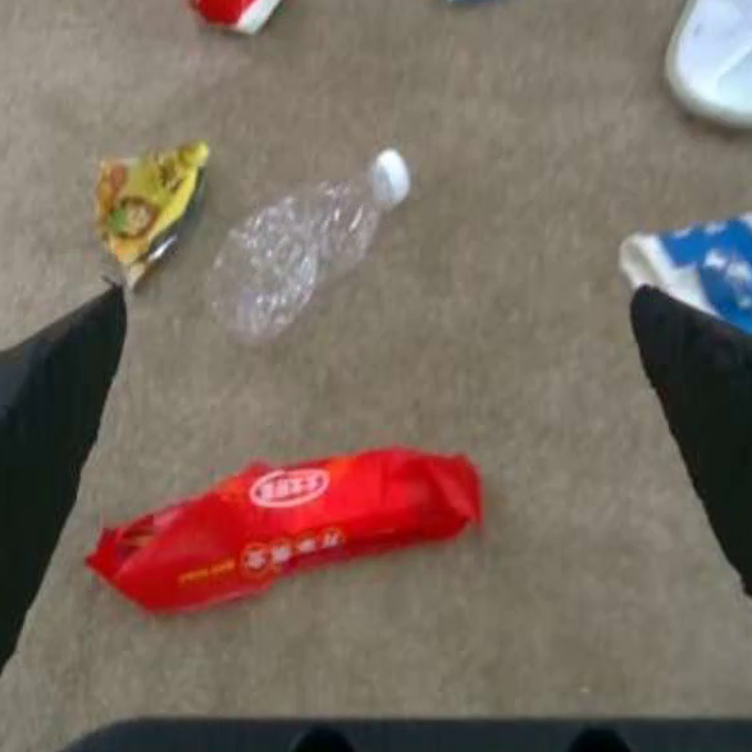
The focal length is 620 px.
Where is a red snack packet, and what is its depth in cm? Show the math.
Location: (273, 522)
Edge pixels: (98, 573), (471, 466)
Apparent size = sqrt((471 - 98)^2 + (573 - 466)^2) = 388 px
Actual size: about 21.6 cm
Distance from the camera = focal length * actual size / apparent size = 620 * 21.6 / 388 = 34.5 cm
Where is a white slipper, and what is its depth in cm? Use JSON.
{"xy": [729, 67], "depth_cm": 52.8}
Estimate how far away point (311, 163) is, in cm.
51.7
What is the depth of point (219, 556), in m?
0.341
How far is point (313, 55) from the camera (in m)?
0.582
